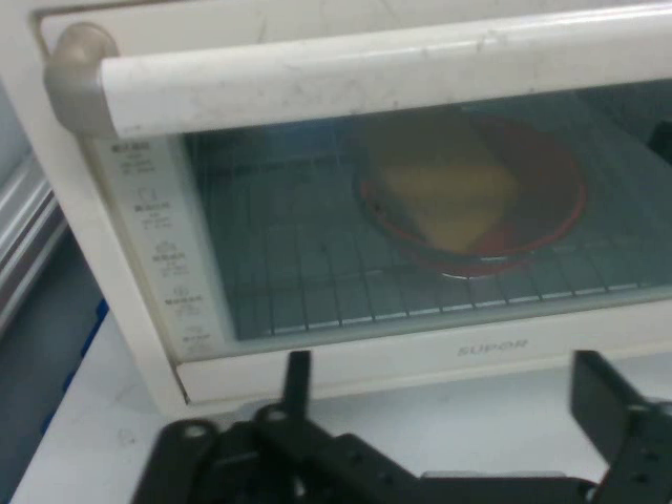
From the camera, how far is the spot at pixel [518, 82]? Roughly is fine.

20 centimetres.

Quick one: depth of the red bowl at [508, 233]? Roughly is fine.

41 centimetres.

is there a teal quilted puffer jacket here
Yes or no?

No.

